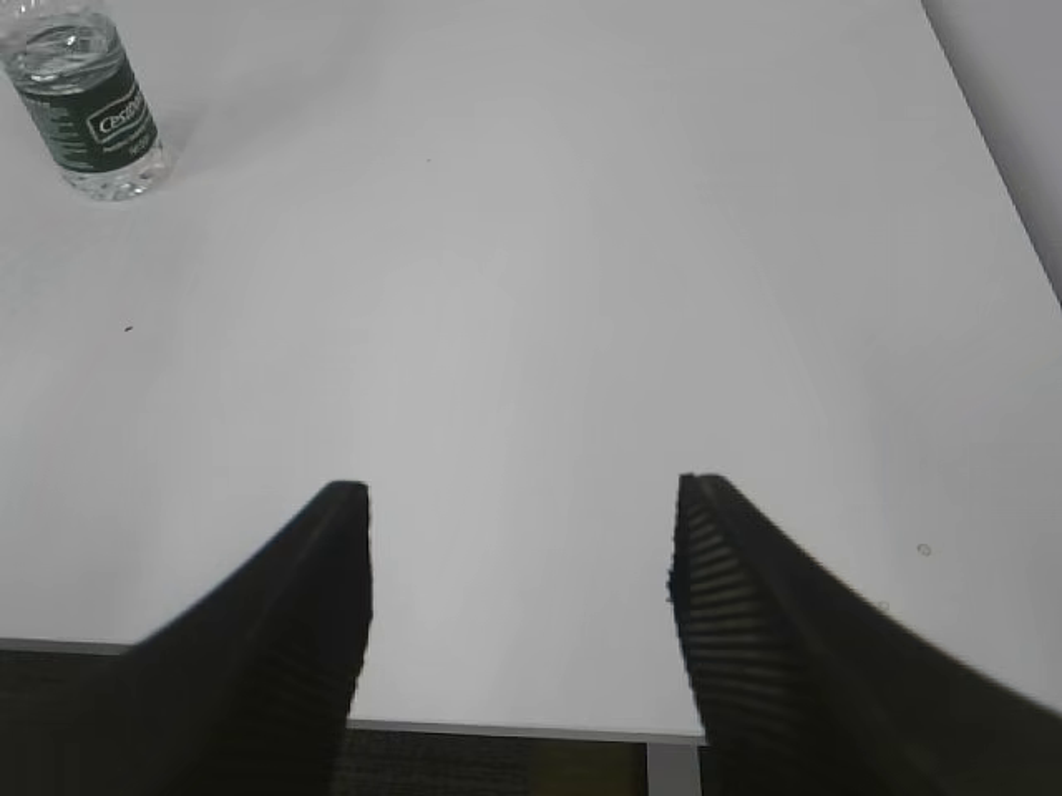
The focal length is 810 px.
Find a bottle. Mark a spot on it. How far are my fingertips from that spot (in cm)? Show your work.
Where the fingertips would meet: pixel (526, 538), depth ≈ 12.1 cm
Bottle: pixel (92, 101), depth ≈ 44.3 cm
Forward = object depth - fingertip depth = 44.3 - 12.1 = 32.2 cm
Right of the fingertips ≈ -23.8 cm
Down from the fingertips ≈ -16.9 cm
Total distance = sqrt(forward^2 + right^2 + down^2) = sqrt(32.2^2 + (-23.8)^2 + (-16.9)^2) = 43.5 cm
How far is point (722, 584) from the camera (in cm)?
9.8
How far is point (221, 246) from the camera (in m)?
0.50
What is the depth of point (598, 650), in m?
0.35
